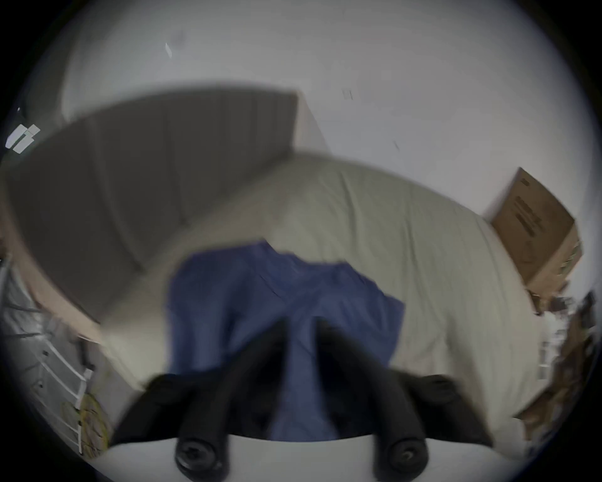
Q: is pixel (x=359, y=173) more distant from the lens than pixel (x=163, y=123)
Write 1 for yes and 0 for no.
A: 1
Q: Check: pixel (x=394, y=195) nearer than 100 centimeters to camera? Write 1 for yes and 0 for no.
A: 1
Q: What's the spatial distance between pixel (x=332, y=294) and pixel (x=210, y=284)?
A: 20.2 centimeters
Q: Of pixel (x=210, y=284) and pixel (x=423, y=292), is the latter farther from the camera? Write 1 for yes and 0 for no.
A: 1
Q: How far does the camera sit from pixel (x=332, y=294)?
A: 28.4 centimeters
